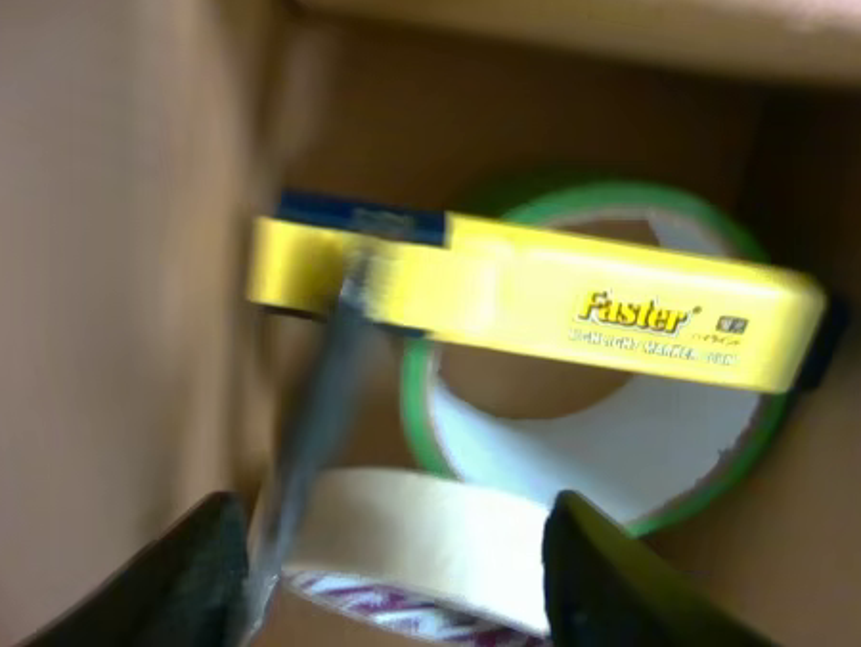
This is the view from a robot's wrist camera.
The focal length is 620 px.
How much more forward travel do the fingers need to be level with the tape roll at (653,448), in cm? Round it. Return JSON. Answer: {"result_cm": 6}
